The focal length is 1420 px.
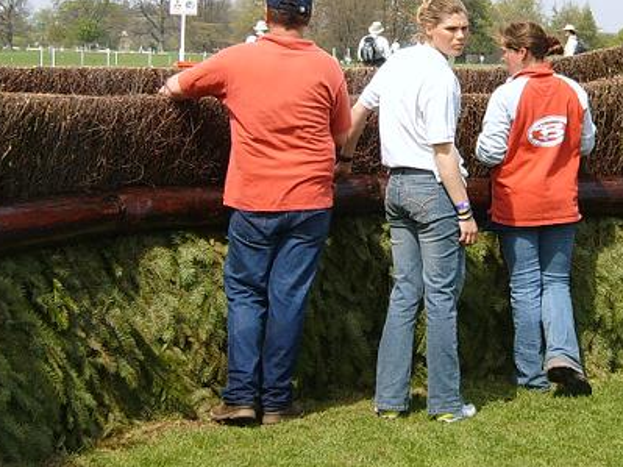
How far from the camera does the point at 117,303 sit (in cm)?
644

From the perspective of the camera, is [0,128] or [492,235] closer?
[0,128]

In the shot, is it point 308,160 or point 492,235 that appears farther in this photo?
point 492,235

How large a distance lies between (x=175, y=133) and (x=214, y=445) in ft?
5.08

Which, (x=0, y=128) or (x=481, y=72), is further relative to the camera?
(x=481, y=72)

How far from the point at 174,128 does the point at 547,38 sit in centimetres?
199

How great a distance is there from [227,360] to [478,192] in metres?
1.65

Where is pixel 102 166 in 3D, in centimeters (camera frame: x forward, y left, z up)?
(656, 95, 31)

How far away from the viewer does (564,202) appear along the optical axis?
23.2ft

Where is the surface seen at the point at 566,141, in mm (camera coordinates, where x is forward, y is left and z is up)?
(7106, -1288, 466)

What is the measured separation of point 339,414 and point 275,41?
1775 mm

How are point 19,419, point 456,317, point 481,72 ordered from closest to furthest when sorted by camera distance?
point 19,419, point 456,317, point 481,72

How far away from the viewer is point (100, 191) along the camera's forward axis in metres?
6.54

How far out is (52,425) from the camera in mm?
5956

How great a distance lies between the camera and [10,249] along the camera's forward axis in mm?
5949

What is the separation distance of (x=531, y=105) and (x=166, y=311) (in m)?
2.08

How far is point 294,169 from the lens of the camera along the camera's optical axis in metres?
6.41

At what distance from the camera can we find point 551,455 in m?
5.99

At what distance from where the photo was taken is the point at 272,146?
642cm

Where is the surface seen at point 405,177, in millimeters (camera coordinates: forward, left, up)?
(6626, -438, 263)

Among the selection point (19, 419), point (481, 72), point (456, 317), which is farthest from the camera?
point (481, 72)

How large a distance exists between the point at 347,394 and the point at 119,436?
4.42 feet

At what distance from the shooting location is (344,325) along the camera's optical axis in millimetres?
7175
